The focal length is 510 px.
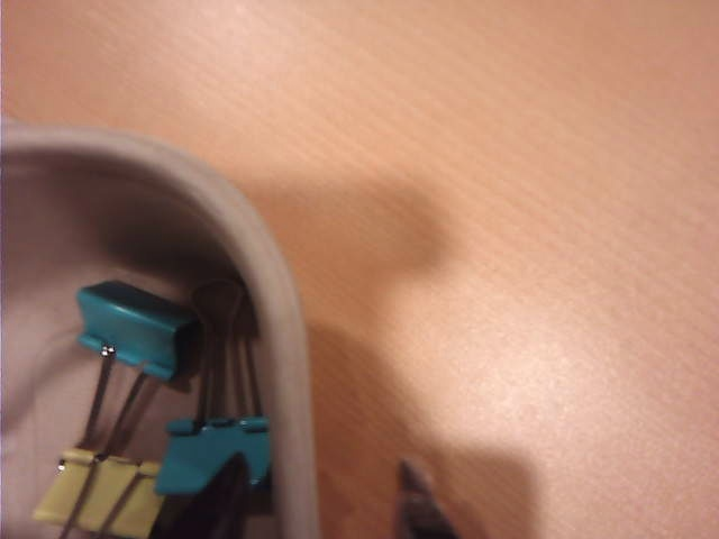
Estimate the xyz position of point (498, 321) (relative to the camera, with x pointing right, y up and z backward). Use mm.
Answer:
(32, -13, -126)

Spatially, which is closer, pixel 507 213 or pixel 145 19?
pixel 507 213

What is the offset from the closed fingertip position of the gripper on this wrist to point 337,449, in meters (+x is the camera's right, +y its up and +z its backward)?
(0.002, -0.008, -0.031)

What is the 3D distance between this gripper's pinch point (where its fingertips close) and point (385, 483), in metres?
0.035

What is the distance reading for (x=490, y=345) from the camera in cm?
12.5

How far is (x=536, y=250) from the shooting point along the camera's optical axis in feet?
0.415

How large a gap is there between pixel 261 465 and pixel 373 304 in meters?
0.046

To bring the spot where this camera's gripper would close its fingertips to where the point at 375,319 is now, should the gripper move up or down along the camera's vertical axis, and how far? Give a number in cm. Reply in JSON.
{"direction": "up", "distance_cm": 2.4}

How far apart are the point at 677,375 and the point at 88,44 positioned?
181mm

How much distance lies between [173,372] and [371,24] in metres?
0.105

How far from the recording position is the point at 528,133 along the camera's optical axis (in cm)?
13.1

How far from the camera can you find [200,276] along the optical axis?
130 millimetres

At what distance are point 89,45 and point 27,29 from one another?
0.023m

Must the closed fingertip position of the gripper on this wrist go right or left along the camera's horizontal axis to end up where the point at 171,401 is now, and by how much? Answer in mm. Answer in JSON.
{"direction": "left", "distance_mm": 40}

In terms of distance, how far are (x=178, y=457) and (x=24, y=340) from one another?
0.185 ft

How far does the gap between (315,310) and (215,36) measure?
0.083 m

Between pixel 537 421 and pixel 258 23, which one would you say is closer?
pixel 537 421

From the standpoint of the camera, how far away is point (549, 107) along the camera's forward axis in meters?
0.131

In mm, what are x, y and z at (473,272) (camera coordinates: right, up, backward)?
(27, -1, -128)

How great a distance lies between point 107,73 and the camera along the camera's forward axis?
14.8cm

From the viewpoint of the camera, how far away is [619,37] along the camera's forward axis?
0.131 metres

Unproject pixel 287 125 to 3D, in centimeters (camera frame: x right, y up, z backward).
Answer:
(-2.1, 3.9, -13.9)

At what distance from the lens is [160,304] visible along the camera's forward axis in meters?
0.127

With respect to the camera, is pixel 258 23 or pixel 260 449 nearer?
pixel 260 449

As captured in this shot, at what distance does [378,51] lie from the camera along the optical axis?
0.455ft
